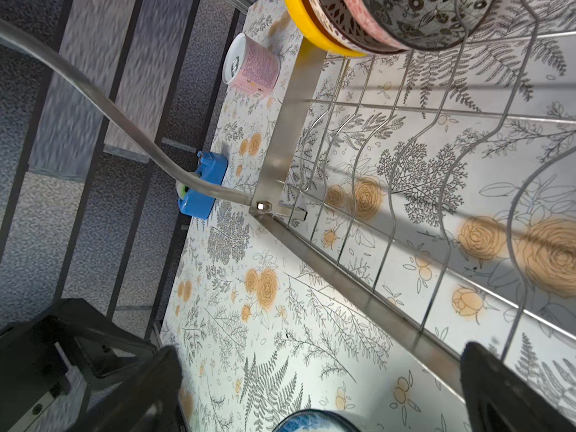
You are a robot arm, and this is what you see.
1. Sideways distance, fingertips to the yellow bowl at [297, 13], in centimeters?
Left 1.8 centimeters.
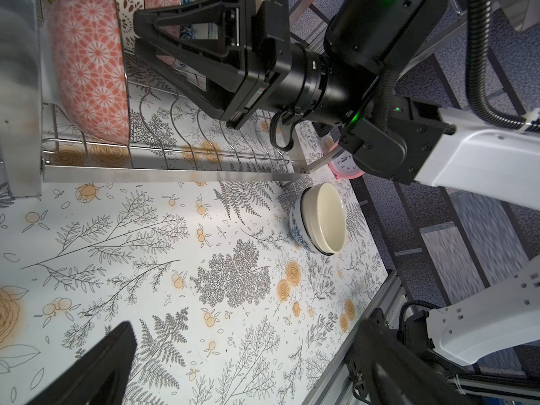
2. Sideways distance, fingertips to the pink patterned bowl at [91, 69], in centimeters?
Left 10.4 centimeters.
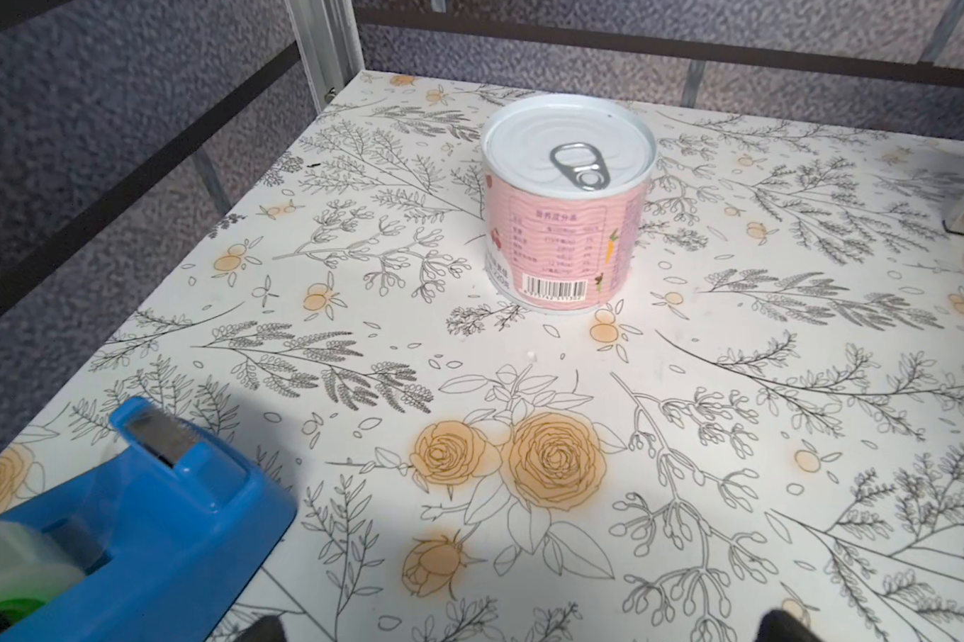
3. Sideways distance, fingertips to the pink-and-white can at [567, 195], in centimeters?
Right 1.9 centimeters.
